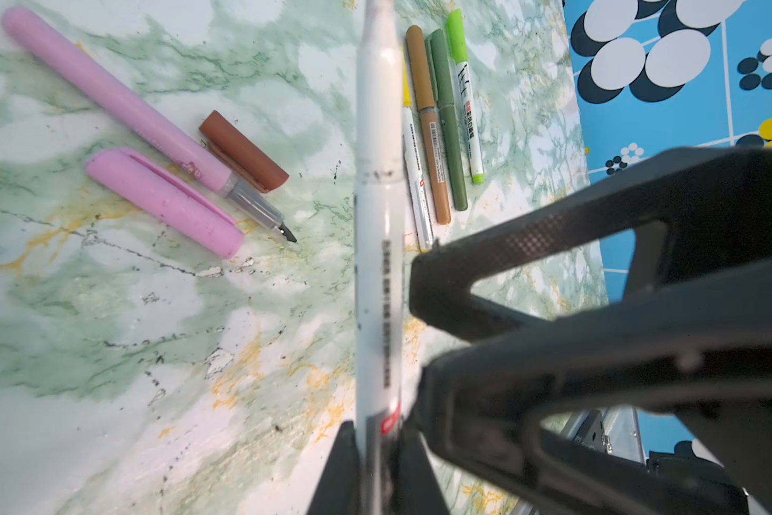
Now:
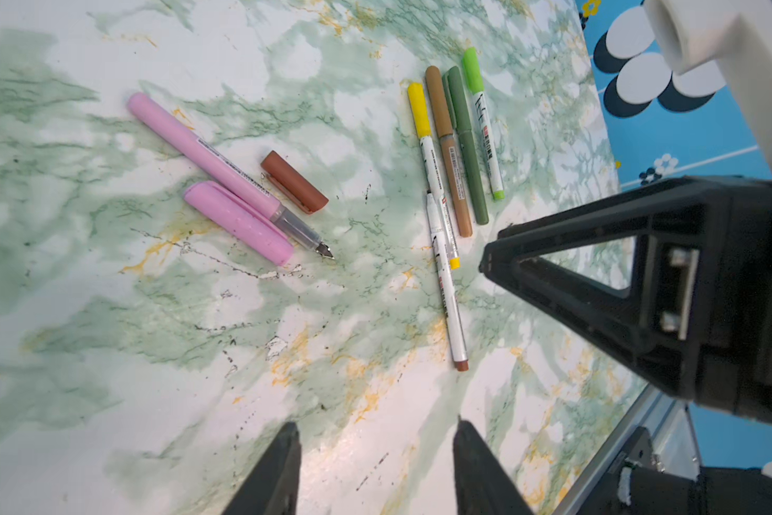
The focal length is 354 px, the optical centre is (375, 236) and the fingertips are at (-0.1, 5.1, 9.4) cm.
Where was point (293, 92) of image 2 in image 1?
[246, 38]
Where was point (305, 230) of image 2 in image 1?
[264, 207]
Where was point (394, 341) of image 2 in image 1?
[362, 344]
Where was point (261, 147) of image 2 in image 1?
[201, 107]
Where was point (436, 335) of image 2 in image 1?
[409, 334]
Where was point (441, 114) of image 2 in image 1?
[422, 84]
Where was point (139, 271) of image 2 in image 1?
[16, 272]
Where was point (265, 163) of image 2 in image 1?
[206, 127]
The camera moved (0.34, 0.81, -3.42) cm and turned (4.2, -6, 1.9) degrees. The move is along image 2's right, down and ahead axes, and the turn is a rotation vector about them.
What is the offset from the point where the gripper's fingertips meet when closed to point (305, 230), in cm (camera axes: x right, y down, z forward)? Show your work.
Same point in image 1: (264, 207)
Lens distortion: small
Corrected for the turn = (264, 207) rotated by (-4.2, 6, -1.9) degrees = (303, 236)
Parallax in y = 236 - 230 = 6 px, too small to triangulate
Depth by eye ≈ 20.3 cm
Right of the camera = (x - centre x) × depth / focal length = (305 - 375) × 20.3 / 354 = -4.0 cm
Down from the camera = (y - centre y) × depth / focal length = (230 - 236) × 20.3 / 354 = -0.3 cm
Offset = (right, down, depth) - fingertips = (-4.0, -0.3, 20.3) - (-0.1, 5.1, 9.4) = (-3.9, -5.4, 10.9) cm
Would closing now pinch that exact spot? no
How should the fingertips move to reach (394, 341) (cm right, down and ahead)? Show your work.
Same point in image 1: (362, 344)
Lens distortion: small
Corrected for the turn = (362, 344) rotated by (-4.2, 6, -1.9) degrees = (403, 373)
Parallax in y = 373 - 341 = 32 px
Pixels from centre = 373 - 236 = 137 px
Depth = (focal length × move down - pixels from centre × move ahead) / parallax = (354 × 0.81 - 137 × (-3.42)) / 32 = (286.74 - (-468.54)) / 32 = 755.28 / 32 = 23.6 cm
Right of the camera ≈ 1.3 cm
Down from the camera ≈ 6.6 cm
Offset = (right, down, depth) - fingertips = (1.3, 6.6, 23.6) - (-0.1, 5.1, 9.4) = (1.4, 1.5, 14.2) cm
Would closing now pinch that exact spot? no
